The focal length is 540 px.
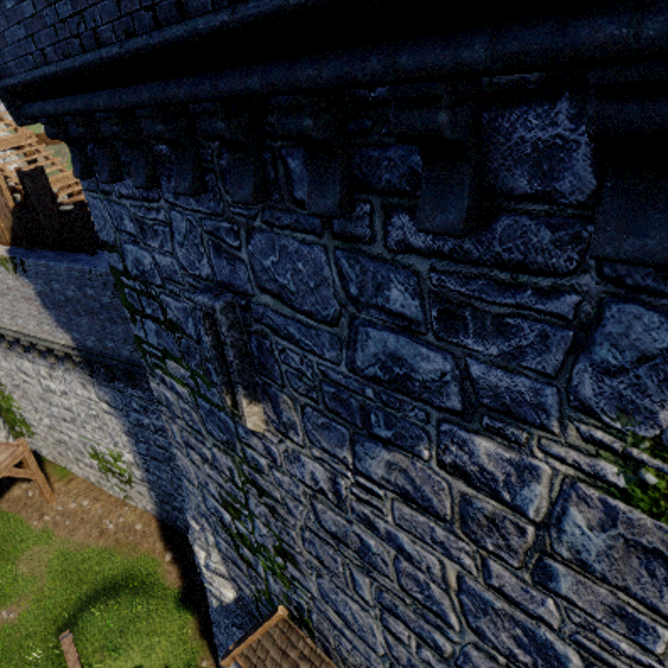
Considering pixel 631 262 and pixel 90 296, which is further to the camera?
pixel 90 296

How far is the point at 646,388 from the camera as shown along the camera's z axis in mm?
2993

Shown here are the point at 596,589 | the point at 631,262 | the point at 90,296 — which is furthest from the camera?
the point at 90,296

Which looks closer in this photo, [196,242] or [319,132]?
[319,132]

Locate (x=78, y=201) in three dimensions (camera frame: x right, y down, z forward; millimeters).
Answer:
(-7681, -3947, 15495)

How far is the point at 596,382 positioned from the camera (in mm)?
3180

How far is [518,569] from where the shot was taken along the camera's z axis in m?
4.32

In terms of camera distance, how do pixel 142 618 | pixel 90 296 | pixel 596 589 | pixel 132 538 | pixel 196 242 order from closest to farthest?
pixel 596 589, pixel 196 242, pixel 90 296, pixel 142 618, pixel 132 538

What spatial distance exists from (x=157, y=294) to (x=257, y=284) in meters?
2.69

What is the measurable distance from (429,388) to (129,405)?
13389 millimetres

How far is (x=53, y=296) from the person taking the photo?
1378cm

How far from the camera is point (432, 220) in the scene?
326 centimetres

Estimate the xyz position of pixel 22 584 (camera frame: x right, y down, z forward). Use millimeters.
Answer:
(-10416, 8371, 16629)

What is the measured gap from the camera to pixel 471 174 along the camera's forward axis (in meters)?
3.07

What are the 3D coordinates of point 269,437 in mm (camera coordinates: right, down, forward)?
(-847, 1313, 6698)

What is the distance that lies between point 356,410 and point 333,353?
1.93 ft

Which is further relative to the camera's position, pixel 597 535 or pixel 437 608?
pixel 437 608

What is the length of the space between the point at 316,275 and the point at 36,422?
2028 cm

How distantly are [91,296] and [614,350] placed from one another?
12296 millimetres

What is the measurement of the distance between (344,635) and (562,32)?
7.76m

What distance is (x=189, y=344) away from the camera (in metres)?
7.33

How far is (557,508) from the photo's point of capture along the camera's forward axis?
377cm

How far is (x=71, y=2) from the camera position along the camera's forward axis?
467 centimetres
